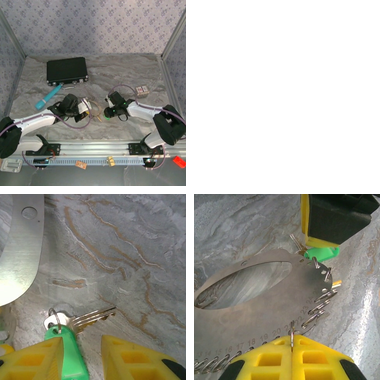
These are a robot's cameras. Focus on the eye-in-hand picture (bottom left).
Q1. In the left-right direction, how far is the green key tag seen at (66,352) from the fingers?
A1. 1.1 cm to the left.

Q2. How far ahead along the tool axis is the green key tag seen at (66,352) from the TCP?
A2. 0.7 cm.

